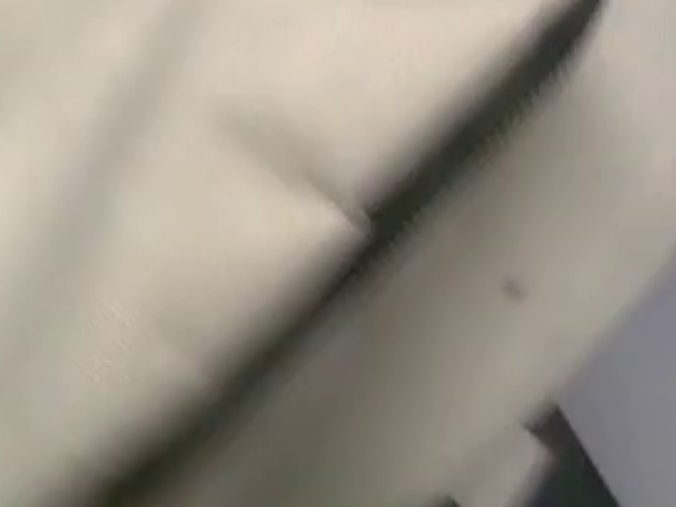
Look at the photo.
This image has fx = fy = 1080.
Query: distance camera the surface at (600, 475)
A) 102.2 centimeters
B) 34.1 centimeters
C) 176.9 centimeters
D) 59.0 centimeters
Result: D
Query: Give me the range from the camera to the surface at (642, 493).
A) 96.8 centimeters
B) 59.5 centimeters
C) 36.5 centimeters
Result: B
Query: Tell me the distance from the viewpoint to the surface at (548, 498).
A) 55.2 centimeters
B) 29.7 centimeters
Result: A
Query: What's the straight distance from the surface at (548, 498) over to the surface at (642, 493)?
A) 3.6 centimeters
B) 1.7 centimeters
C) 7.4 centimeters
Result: C
